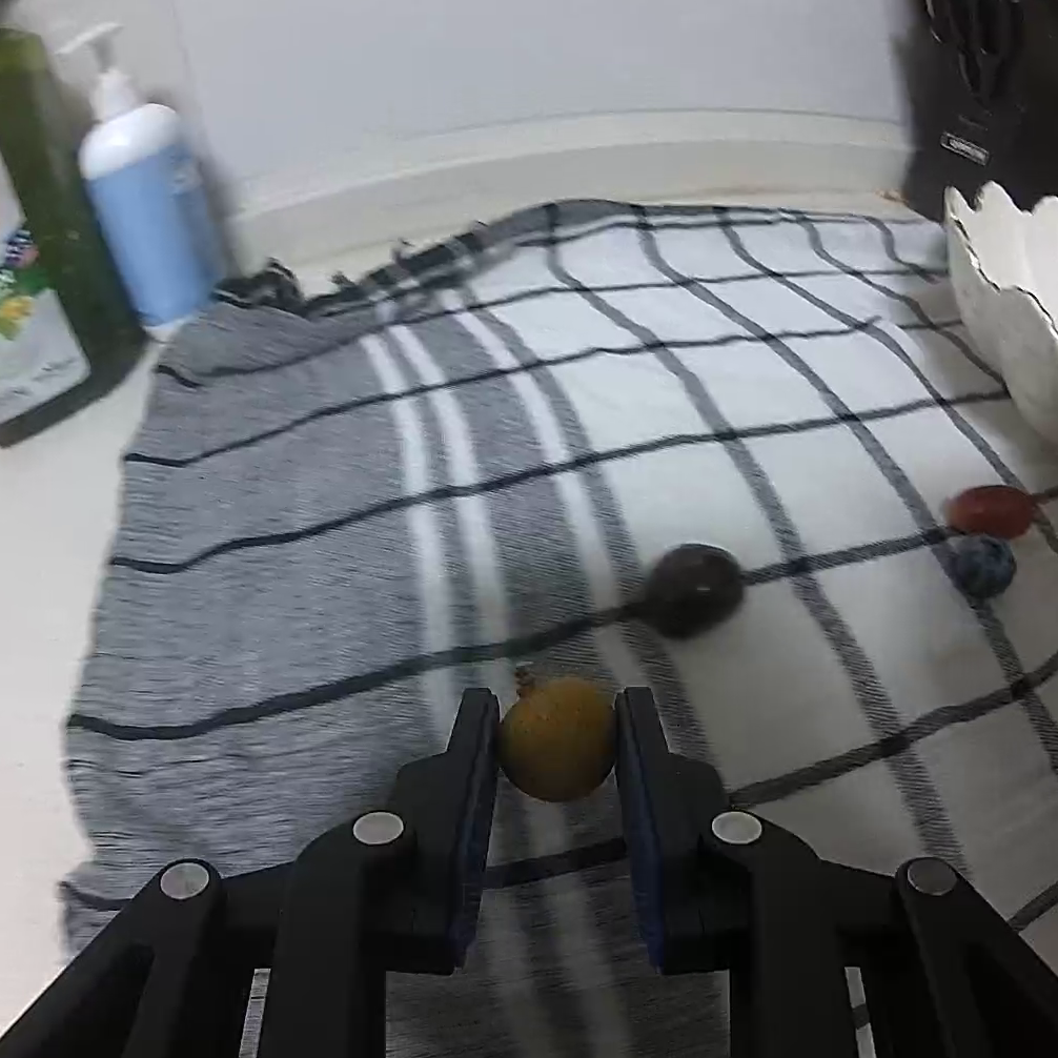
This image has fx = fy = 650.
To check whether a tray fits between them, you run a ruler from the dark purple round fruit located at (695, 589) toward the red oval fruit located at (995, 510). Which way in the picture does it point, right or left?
Right.

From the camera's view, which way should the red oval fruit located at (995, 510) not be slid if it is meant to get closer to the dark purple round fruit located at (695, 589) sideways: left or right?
Right.

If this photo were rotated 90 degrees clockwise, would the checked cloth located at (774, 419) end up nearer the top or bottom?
Bottom.

